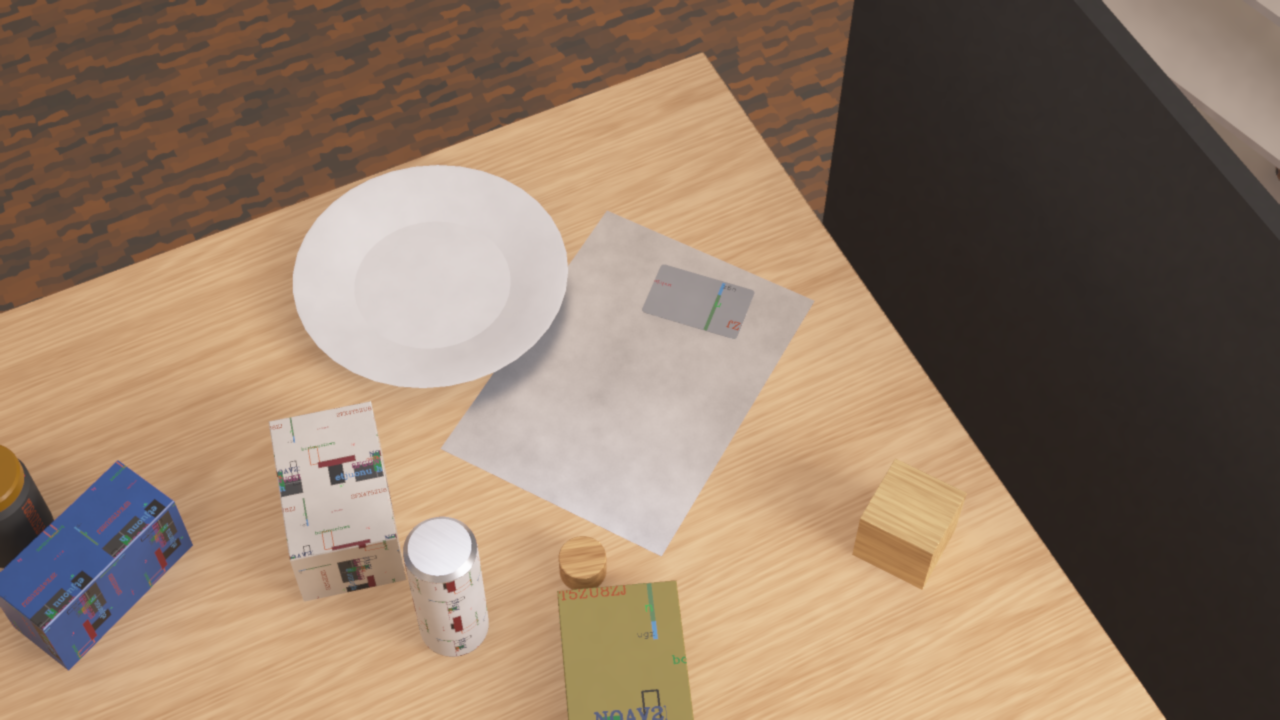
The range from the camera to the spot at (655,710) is 4.4 feet.
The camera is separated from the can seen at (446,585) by 4.3 feet.
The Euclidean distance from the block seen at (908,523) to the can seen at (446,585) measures 1.2 feet.
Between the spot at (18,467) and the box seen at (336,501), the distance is 0.8 feet.
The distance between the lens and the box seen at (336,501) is 4.6 feet.
